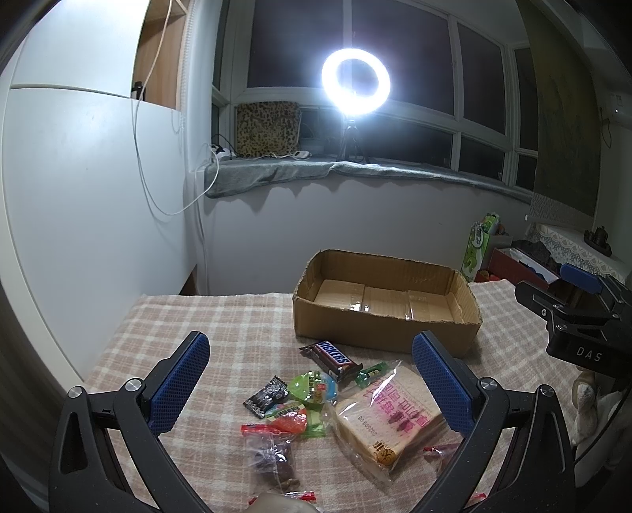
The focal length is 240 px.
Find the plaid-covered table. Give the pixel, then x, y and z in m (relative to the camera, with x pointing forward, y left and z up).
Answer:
[221,315], at (0.361, 0.142, -0.084)

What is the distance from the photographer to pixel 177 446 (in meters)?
0.161

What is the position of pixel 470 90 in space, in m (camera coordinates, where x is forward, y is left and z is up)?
(1.233, -1.243, 1.344)

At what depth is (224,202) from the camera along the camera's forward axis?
0.728 metres

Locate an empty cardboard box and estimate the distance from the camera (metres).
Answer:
(385, 304), 0.397 metres

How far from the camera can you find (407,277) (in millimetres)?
420

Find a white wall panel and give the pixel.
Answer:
[91,189]

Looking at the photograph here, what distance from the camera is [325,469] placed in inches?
6.34

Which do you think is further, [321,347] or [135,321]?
[135,321]

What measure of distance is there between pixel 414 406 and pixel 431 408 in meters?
0.017

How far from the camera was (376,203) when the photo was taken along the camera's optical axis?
0.796m

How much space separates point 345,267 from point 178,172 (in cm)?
55.2

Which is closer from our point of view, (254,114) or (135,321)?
(135,321)

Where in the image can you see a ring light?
[356, 77]

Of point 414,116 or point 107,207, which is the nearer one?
point 107,207

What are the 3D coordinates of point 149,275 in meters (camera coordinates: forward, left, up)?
(0.459, 0.363, -0.029)

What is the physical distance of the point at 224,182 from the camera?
2.277 feet

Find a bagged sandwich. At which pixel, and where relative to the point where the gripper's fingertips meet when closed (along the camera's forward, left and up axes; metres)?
(389, 420), offset (0.040, -0.068, -0.102)

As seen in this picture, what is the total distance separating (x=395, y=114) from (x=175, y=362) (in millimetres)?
1711

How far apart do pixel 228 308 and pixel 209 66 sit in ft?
3.130

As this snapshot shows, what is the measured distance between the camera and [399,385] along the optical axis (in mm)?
206

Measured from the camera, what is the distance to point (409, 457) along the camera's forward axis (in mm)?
164

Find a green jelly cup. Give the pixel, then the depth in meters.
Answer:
[312, 386], 0.234 meters
